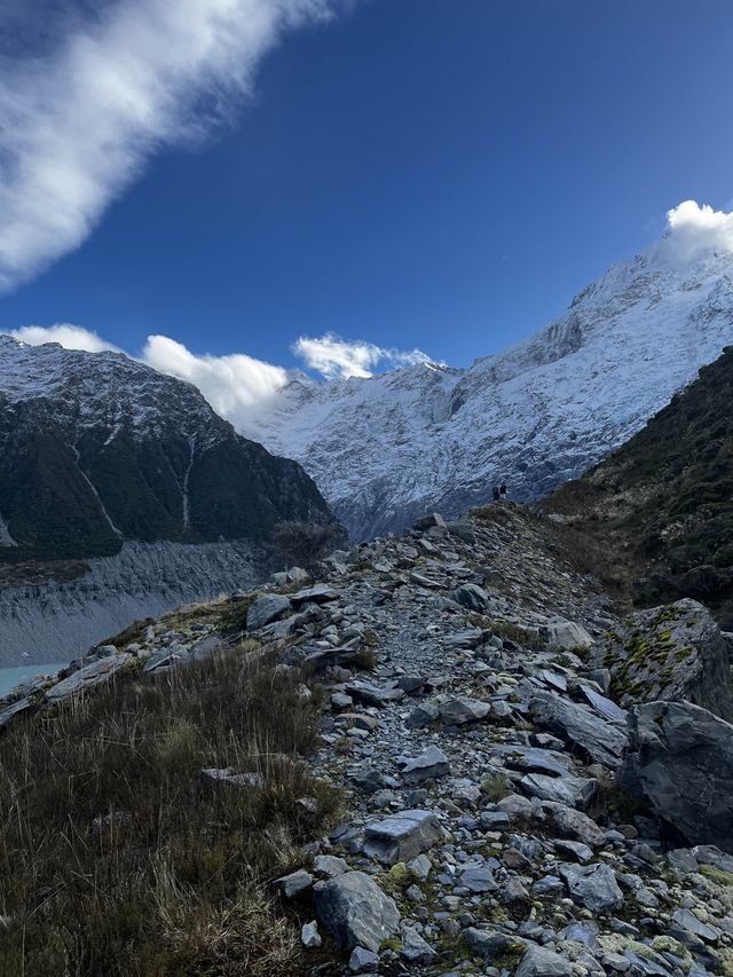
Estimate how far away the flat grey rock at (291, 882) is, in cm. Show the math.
Opposite edges: (278, 893), (313, 875)
Real span ≈ 27.3 cm
Span in pixels = √((313 − 278)² + (893 − 875)²) = 39 px
Focal length ≈ 550 px
Distance = focal length × real span / span in pixels = 550 × 27.3 / 39 = 385.0 cm
